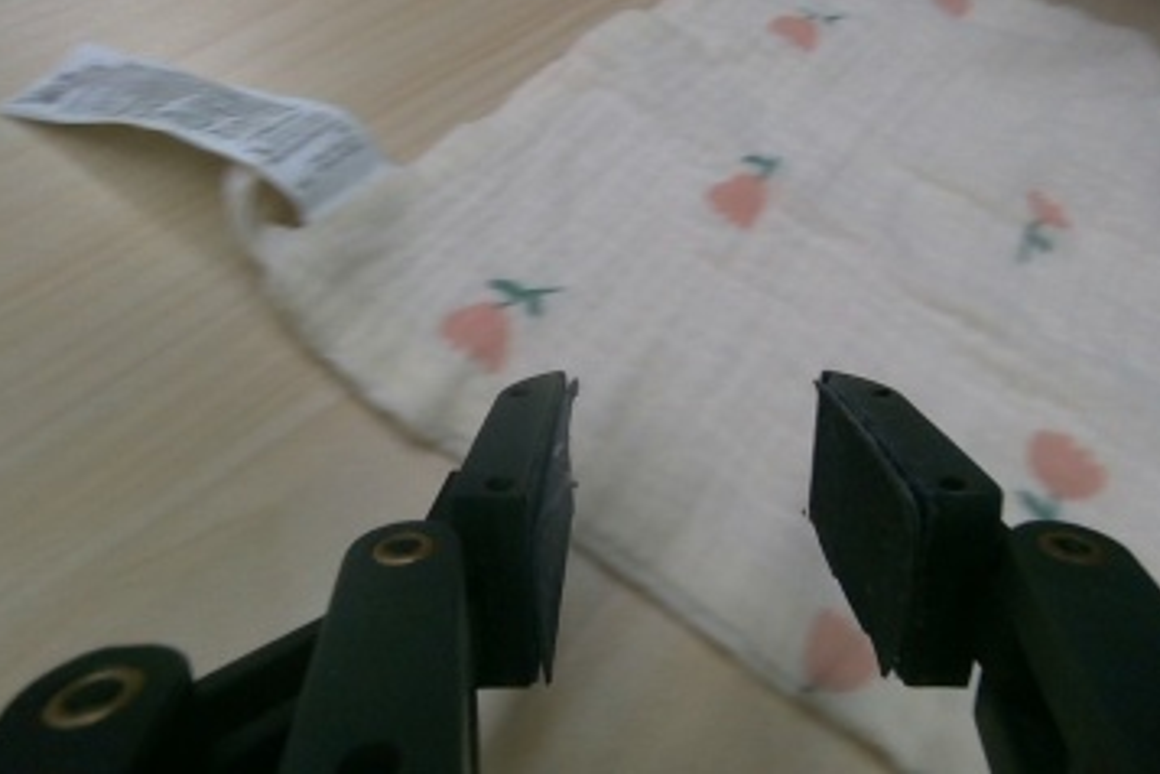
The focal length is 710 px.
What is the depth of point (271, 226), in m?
0.16
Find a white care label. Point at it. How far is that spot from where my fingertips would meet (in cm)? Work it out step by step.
Where the fingertips would meet: pixel (684, 431), depth ≈ 11.4 cm
White care label: pixel (297, 138), depth ≈ 17.5 cm
Forward = object depth − fingertip depth = 17.5 − 11.4 = 6.1 cm
Right of the fingertips ≈ -9.1 cm
Down from the fingertips ≈ -6.9 cm
Distance = √(forward² + right² + down²) = √(6.1² + (-9.1)² + (-6.9)²) = 12.9 cm
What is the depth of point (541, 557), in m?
0.08
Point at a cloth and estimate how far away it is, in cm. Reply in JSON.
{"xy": [914, 193], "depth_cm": 20.2}
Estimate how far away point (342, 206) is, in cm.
16.8
